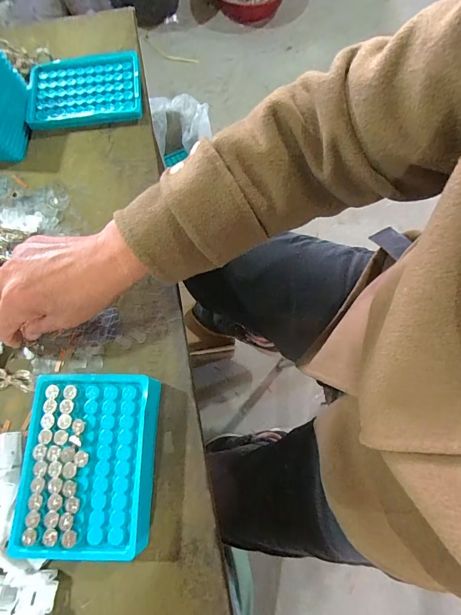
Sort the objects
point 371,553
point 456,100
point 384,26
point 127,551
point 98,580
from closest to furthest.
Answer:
1. point 456,100
2. point 127,551
3. point 98,580
4. point 371,553
5. point 384,26

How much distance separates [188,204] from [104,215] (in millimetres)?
151

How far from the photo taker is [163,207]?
0.884ft

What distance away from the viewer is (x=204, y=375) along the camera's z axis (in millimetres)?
987

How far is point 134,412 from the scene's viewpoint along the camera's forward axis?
0.28 metres

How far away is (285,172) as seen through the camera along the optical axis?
0.887 feet

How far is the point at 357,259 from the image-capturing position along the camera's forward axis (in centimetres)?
45.2

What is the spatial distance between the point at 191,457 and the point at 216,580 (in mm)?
93

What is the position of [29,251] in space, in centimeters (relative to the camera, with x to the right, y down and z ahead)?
(-16.1, -4.5, 27.4)

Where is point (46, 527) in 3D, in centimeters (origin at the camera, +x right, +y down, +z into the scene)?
(-13.5, 16.2, 25.2)

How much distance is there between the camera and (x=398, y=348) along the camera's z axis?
0.715 ft

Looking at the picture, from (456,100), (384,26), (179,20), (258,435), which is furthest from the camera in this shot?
(384,26)

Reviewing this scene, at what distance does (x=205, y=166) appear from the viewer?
0.876 feet

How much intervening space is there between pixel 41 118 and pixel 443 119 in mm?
410

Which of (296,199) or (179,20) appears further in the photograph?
(179,20)

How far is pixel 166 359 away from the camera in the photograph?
32.3 cm

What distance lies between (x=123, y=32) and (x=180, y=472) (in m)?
0.54

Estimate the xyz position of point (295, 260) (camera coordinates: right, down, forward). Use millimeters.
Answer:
(85, -62, 452)

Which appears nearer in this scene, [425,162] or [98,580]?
[425,162]

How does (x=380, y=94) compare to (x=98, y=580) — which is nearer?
(x=380, y=94)

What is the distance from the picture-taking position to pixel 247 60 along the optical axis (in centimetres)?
136.8

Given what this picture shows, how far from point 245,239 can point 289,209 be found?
44 mm

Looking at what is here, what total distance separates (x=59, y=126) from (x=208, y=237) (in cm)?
26.7
